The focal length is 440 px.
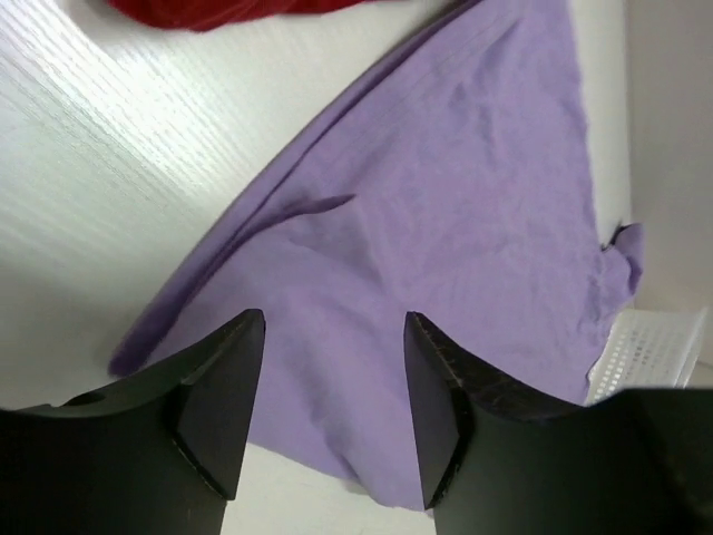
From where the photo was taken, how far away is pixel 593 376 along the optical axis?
0.69 m

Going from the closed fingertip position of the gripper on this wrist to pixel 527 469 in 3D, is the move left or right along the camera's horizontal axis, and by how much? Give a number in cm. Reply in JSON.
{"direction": "right", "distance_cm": 2.2}

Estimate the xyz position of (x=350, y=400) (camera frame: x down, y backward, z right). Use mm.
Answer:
(77, -261, 1)

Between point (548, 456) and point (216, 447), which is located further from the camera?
point (216, 447)

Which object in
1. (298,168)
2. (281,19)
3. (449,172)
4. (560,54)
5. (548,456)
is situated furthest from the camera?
(560,54)

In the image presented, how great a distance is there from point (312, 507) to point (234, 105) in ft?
0.77

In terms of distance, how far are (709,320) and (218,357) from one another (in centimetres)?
87.3

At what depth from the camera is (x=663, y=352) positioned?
63.9 cm

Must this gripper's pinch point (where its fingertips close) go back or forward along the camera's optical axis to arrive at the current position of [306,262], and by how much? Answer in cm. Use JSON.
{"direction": "forward", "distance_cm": 5.3}

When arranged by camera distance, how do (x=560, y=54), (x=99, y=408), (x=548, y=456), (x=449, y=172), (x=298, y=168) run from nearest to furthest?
(x=548, y=456) < (x=99, y=408) < (x=298, y=168) < (x=449, y=172) < (x=560, y=54)

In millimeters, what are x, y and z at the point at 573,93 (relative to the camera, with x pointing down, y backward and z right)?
(-145, -351, 183)

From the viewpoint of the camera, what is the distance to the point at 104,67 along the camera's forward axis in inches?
5.14

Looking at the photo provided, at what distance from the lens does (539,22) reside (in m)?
0.29

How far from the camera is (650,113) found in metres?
0.47

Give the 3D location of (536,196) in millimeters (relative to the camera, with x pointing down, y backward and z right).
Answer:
(-62, -362, 157)

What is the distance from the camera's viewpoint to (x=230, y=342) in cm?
10.9

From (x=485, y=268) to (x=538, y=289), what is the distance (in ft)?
0.40

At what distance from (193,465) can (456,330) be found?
11.22 inches

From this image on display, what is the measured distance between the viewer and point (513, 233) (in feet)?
1.15

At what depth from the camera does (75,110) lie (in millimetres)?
129

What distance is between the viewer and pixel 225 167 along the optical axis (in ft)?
0.55

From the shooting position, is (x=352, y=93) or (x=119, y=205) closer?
(x=119, y=205)

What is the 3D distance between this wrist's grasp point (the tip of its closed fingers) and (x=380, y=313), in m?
0.11

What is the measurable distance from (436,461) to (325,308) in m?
0.16

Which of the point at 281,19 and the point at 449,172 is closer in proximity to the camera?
the point at 281,19

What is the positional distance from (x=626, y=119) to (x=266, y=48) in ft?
1.50

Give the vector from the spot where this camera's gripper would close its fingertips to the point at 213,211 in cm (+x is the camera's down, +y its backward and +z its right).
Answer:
(-4.0, -1.9, -4.7)
